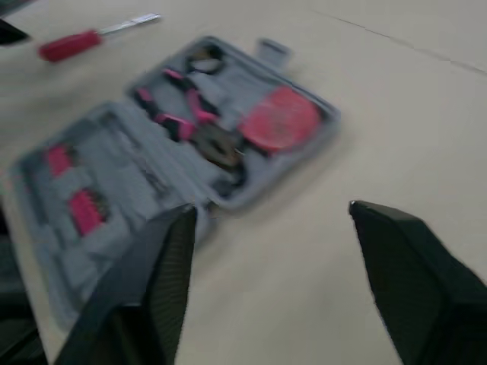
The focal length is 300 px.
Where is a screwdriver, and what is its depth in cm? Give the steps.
Location: (66, 47)
Endpoints: (40, 56), (160, 16)
Size in the image = √((160 - 40)² + (56 - 16)²) = 126 px
True size ≈ 17.9 cm
Depth = focal length × true size / size in the image = 300 × 17.9 / 126 = 42.6 cm
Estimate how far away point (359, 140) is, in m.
0.227
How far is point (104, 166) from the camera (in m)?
0.264
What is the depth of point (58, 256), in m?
0.229
